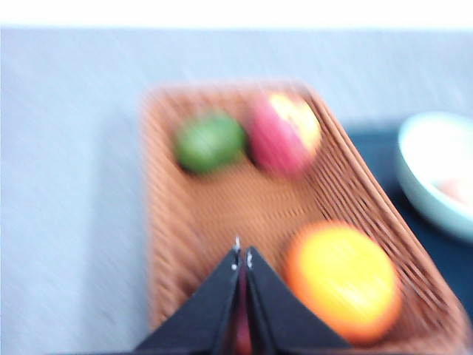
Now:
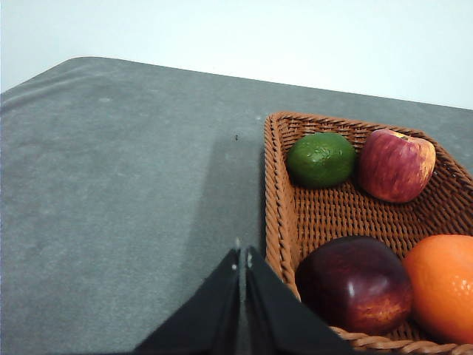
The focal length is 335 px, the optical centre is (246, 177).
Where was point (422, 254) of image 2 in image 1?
[300, 260]
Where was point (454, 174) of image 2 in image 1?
[339, 147]
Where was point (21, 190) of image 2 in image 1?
out of view
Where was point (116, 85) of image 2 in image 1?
out of view
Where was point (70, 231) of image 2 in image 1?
out of view
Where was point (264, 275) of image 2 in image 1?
on the gripper
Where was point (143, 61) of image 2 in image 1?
out of view
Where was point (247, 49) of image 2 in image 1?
out of view
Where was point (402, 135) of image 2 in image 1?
[287, 115]
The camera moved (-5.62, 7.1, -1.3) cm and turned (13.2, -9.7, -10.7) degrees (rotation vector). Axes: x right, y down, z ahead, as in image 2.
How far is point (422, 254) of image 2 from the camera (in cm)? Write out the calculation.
Same point in image 1: (300, 260)
Lens distortion: small
Without the rotation = (300, 260) rotated by (-13.2, 9.7, 10.7) degrees = (342, 370)
Parallax in y = 370 − 254 = 116 px
Pixels from centre = 370 − 177 = 193 px
Depth = (focal length × move down − pixels from centre × move ahead) ÷ parallax = (335 × 7.1 − 193 × (-1.3)) ÷ 116 = (2378.5 − (-250.9)) ÷ 116 = 2629.4 ÷ 116 = 22.7 cm
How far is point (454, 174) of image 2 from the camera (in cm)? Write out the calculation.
Same point in image 1: (339, 147)
Lens distortion: small
Without the rotation = (339, 147) rotated by (-13.2, 9.7, 10.7) degrees = (402, 250)
Parallax in y = 250 − 174 = 76 px
Pixels from centre = 250 − 177 = 73 px
Depth = (focal length × move down − pixels from centre × move ahead) ÷ parallax = (335 × 7.1 − 73 × (-1.3)) ÷ 76 = (2378.5 − (-94.9)) ÷ 76 = 2473.4 ÷ 76 = 32.5 cm
